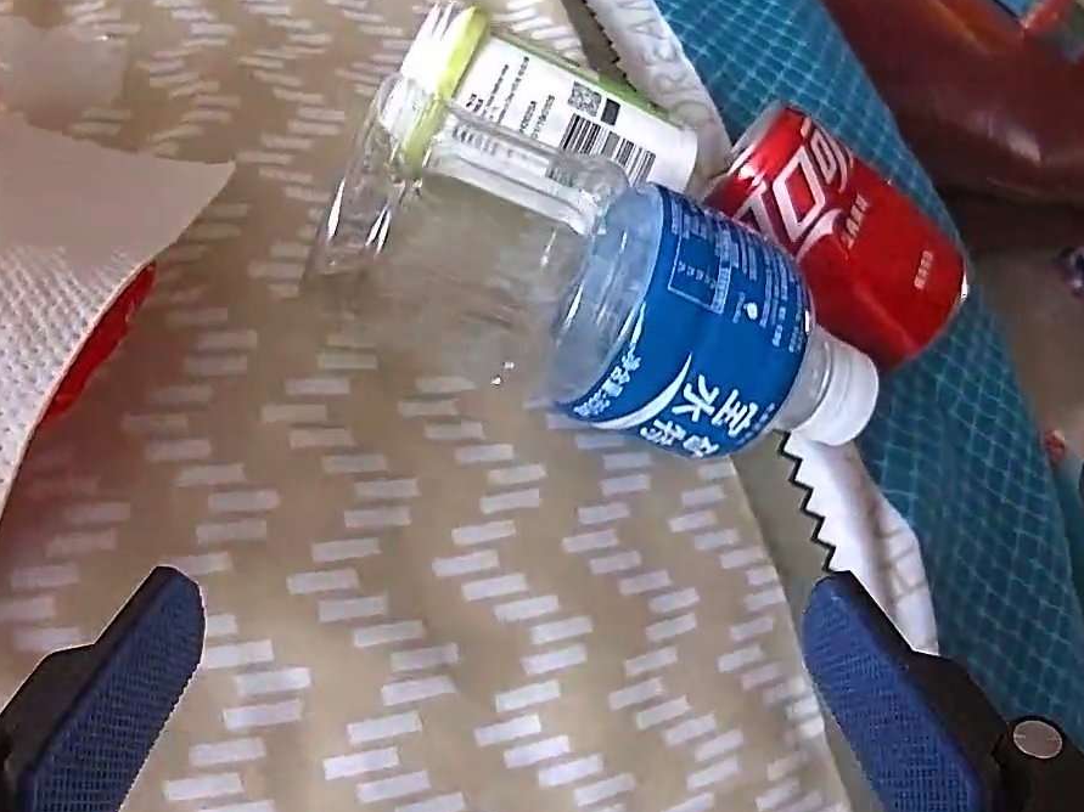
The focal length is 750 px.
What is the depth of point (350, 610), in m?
0.160
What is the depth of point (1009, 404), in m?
0.285
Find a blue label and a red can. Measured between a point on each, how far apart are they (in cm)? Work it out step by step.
Blue label: at (705, 366), depth ≈ 16.6 cm
Red can: at (881, 272), depth ≈ 22.3 cm
Difference across the image ≈ 8.6 cm
Depth difference = 22.3 − 16.6 = 5.7 cm
Total distance = √(difference across the image² + depth difference²) = √(8.6² + 5.7²) = 10.3 cm
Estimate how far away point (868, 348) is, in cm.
23.8
